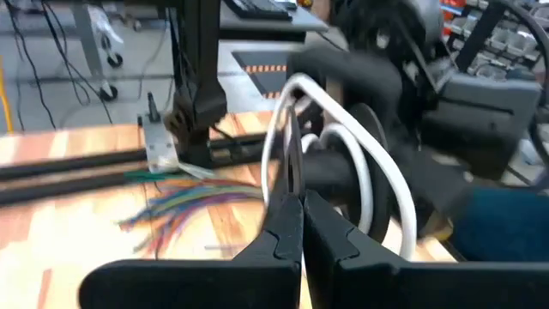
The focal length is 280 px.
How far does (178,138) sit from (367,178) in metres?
0.41

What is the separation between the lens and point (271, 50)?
315.9cm

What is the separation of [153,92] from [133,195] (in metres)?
1.85

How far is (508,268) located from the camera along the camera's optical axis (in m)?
0.03

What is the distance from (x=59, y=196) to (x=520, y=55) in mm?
3699

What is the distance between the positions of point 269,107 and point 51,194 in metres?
1.82

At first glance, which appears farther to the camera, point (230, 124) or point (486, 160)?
point (230, 124)

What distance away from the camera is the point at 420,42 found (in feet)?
0.62

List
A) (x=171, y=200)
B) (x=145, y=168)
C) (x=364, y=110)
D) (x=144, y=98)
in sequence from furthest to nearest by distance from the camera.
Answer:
(x=144, y=98), (x=145, y=168), (x=171, y=200), (x=364, y=110)

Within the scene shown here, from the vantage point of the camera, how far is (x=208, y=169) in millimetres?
519

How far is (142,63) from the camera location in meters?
2.40

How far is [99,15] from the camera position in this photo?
1846 mm

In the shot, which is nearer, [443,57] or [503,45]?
[443,57]

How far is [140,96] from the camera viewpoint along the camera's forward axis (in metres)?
2.01

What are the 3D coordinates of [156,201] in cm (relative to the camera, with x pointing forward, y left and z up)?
(44.6, 19.4, -7.1)

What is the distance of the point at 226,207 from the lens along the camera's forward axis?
0.47 meters

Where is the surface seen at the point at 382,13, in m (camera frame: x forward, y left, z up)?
(0.191, -0.073, 0.100)

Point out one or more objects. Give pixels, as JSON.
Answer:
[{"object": "white cord", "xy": [394, 175]}]
